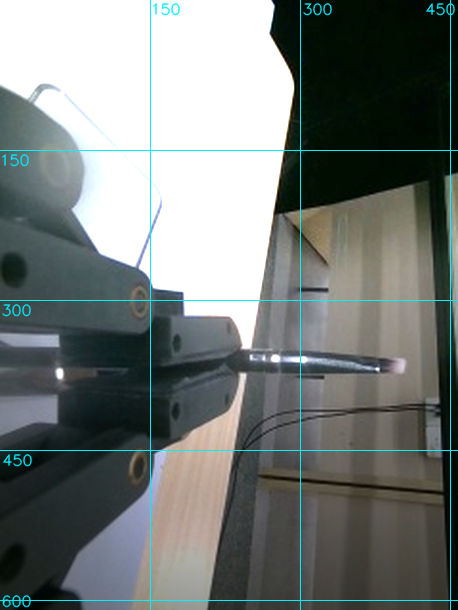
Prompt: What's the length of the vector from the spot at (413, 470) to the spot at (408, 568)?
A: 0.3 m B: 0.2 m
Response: A

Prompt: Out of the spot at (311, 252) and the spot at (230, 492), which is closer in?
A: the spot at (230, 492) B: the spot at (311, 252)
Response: A

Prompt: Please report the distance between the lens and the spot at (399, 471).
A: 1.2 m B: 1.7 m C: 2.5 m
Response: A

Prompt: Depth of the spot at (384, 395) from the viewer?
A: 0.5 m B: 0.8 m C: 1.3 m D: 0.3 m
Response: C

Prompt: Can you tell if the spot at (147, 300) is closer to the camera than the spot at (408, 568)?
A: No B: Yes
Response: B

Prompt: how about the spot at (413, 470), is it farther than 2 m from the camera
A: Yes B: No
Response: B

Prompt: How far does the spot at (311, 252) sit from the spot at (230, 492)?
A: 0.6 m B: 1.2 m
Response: B

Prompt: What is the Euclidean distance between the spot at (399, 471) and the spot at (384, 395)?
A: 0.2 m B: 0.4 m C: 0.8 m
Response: A

